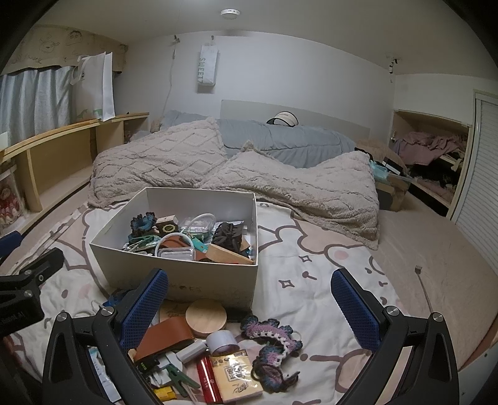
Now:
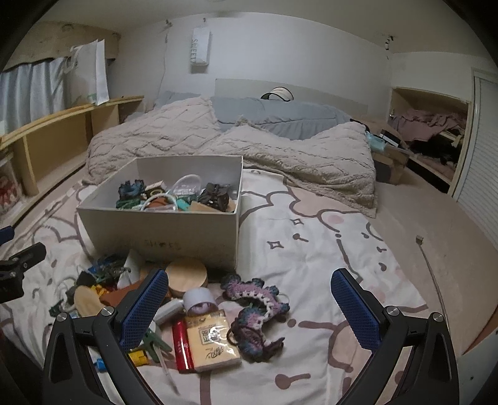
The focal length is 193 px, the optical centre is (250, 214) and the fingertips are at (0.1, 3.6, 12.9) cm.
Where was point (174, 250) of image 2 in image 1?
[194, 292]
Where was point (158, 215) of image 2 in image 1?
[179, 263]
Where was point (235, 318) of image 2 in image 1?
[256, 357]
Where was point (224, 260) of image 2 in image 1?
[242, 301]
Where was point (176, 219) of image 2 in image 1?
[197, 267]
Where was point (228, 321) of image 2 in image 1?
[250, 360]
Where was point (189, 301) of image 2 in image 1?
[213, 343]
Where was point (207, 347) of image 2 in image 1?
[233, 383]
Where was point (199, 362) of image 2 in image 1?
[227, 396]
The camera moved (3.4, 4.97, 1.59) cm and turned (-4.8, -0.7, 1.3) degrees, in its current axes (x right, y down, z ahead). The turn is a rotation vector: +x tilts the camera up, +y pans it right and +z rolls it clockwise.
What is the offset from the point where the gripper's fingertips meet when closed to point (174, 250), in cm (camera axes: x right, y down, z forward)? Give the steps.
Match in image 1: (194, 292)
Lens distortion: small
Without the rotation = (194, 292) rotated by (4.8, 0.7, -1.3) degrees = (200, 275)
Disparity in x = 200 - 174 = 26 px
Pixels from centre = 200 - 250 = -50 px
Depth = (focal length * move right - pixels from centre * move ahead) / disparity = (193 * 3.4 - (-50) * 1.59) / 26 = (656.2 - (-79.5)) / 26 = 735.7 / 26 = 28.3 cm
Right of the camera: about -12.1 cm
Down from the camera: about 5.6 cm
Offset = (right, down, depth) - fingertips = (-12.1, 5.6, 28.3) - (0.1, 3.6, 12.9) = (-12.2, 2.0, 15.4) cm
Between the fingers? no
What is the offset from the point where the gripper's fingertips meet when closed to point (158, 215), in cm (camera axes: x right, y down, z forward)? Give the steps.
Match in image 1: (179, 263)
Lens distortion: too large to triangulate
Depth by eye: about 25.0 cm
Right of the camera: about -13.1 cm
Down from the camera: about 0.2 cm
Offset = (right, down, depth) - fingertips = (-13.1, 0.2, 25.0) - (0.1, 3.6, 12.9) = (-13.2, -3.4, 12.1) cm
Between the fingers? no
